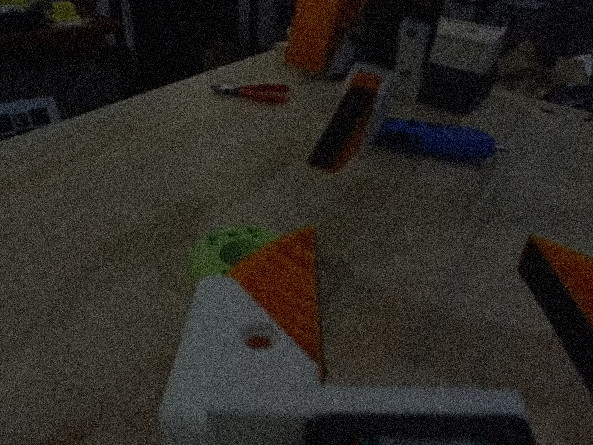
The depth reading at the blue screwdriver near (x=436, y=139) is 24 inches.
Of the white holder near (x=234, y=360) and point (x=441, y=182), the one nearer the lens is the white holder near (x=234, y=360).
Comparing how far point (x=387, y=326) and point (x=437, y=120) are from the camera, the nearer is point (x=387, y=326).
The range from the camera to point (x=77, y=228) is 18 inches.
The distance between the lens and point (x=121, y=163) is 22 inches.
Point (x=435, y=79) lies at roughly 30 inches from the camera.
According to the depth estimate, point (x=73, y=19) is 58 inches from the camera.
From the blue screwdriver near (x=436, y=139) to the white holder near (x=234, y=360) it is 21 inches.
